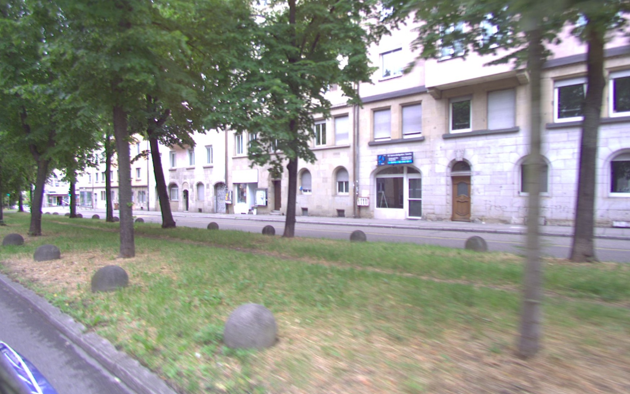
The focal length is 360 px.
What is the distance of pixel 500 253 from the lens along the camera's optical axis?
317 inches

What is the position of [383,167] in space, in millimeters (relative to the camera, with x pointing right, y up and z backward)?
(3866, 1643, -20408)

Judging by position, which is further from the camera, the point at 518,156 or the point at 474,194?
the point at 474,194

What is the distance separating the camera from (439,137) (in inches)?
715

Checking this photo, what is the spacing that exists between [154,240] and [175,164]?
2720 centimetres

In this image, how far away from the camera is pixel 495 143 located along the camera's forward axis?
1645cm

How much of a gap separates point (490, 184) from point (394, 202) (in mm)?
7583

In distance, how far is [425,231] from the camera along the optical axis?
595 inches

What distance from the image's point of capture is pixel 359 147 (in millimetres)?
21261

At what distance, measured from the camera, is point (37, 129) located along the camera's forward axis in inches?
463

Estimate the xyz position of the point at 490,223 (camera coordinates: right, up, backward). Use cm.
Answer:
(813, -117, -1671)

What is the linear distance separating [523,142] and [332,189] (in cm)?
1085

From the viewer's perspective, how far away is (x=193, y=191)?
34141mm

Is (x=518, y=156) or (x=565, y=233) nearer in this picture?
(x=565, y=233)

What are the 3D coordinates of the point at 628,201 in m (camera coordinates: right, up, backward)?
(11.72, -0.18, -13.57)

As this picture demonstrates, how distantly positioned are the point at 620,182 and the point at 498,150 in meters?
4.48

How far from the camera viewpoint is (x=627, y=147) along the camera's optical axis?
44.5ft

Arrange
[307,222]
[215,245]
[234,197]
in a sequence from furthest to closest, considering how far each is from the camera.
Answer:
1. [234,197]
2. [307,222]
3. [215,245]

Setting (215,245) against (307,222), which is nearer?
(215,245)

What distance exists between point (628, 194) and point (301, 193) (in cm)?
1712

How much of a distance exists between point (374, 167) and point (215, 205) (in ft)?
55.7

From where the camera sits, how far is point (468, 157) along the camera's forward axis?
17.3m

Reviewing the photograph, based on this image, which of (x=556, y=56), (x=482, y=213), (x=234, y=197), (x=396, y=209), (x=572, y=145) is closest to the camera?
(x=556, y=56)
